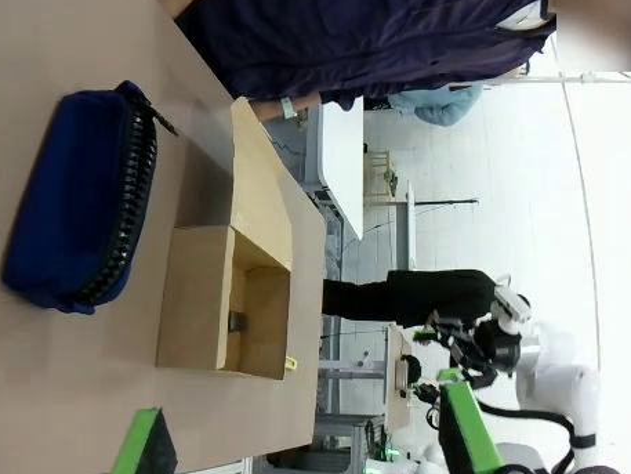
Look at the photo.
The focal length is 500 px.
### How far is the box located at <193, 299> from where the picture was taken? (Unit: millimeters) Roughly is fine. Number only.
596

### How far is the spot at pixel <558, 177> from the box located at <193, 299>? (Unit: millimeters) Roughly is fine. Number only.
4383

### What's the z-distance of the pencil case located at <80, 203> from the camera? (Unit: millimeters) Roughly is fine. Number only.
391

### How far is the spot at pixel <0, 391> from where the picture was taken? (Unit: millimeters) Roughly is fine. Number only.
348

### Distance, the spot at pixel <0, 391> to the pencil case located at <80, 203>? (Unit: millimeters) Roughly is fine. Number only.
176

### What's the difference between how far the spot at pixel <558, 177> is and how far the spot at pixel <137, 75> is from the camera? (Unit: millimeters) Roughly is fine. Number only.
3656

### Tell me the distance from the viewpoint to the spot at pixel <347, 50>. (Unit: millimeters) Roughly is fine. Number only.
797

